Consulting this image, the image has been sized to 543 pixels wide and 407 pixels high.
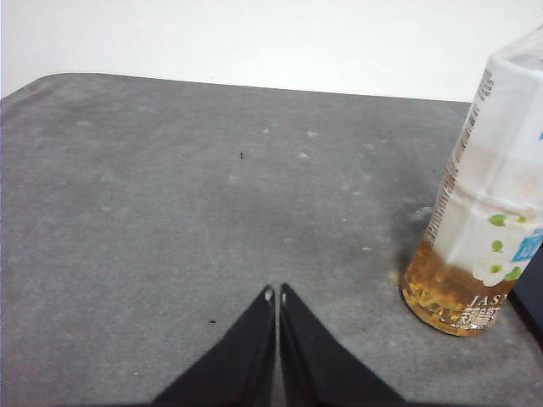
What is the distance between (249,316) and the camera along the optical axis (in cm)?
9.9

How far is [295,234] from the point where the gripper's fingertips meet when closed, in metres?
0.22

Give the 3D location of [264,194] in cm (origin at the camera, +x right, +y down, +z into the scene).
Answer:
(-1.4, -1.0, 39.2)

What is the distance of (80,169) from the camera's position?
15.94 inches

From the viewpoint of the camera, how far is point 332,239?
0.34 meters

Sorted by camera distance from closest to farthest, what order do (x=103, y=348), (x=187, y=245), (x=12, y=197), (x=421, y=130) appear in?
(x=103, y=348)
(x=187, y=245)
(x=12, y=197)
(x=421, y=130)

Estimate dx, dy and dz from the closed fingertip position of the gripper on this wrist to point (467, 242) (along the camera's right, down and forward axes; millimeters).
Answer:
(108, -7, 100)

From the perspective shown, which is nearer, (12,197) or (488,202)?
(488,202)

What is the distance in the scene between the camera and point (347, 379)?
0.236 ft

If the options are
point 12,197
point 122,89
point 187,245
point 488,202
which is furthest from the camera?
point 122,89

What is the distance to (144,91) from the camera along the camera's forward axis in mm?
623

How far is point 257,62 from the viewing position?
2.165ft

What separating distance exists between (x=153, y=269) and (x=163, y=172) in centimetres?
14.9

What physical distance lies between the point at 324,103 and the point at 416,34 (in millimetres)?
185

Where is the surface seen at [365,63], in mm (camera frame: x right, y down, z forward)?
(149, -241, 661)

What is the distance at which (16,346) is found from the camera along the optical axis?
0.23m

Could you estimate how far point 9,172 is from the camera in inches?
15.28

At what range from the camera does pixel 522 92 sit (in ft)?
0.59

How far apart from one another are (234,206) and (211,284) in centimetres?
10.4

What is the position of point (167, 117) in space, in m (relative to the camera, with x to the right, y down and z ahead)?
(-0.154, -0.121, 0.540)

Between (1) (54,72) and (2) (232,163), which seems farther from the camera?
(1) (54,72)

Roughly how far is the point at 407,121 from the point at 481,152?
0.42m

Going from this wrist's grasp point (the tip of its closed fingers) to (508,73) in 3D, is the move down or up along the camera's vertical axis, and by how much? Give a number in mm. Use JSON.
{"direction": "up", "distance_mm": 91}

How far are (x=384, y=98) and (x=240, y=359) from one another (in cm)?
67.8

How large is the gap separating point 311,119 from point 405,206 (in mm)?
238

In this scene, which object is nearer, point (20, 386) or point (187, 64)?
point (20, 386)

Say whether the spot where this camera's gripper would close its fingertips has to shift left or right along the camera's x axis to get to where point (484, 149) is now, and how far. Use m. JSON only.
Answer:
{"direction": "right", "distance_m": 0.105}
